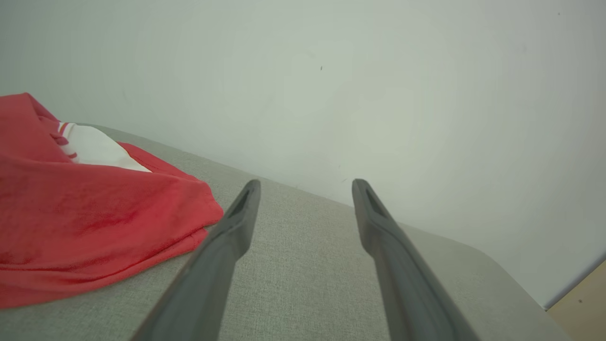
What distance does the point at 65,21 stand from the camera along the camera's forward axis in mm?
457

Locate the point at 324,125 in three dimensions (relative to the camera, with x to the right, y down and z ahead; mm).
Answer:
(54, -143, 599)

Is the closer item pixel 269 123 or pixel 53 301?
pixel 53 301

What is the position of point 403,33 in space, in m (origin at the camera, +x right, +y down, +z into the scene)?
(0.232, -0.342, 0.524)

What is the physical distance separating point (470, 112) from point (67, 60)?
100.1cm

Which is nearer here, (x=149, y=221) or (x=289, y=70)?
(x=149, y=221)

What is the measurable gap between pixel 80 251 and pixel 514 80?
910mm

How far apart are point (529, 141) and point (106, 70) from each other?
1149 millimetres

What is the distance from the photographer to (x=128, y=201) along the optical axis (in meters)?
0.219

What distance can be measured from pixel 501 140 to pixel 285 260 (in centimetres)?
73.7

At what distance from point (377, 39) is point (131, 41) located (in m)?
0.552

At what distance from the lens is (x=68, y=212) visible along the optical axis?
0.604 ft

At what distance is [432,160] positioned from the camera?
66.5 cm

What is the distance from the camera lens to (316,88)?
1.837 ft

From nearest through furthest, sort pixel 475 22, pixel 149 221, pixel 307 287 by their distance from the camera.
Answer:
pixel 149 221
pixel 307 287
pixel 475 22

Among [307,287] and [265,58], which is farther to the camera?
[265,58]

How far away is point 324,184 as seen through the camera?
0.672m

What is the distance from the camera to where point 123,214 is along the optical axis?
217mm

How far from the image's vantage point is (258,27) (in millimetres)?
498

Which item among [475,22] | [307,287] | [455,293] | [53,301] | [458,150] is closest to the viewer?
[53,301]

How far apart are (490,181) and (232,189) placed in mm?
782

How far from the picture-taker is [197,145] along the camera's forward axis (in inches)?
23.42

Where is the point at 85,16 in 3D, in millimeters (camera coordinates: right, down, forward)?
(-467, -352, 458)
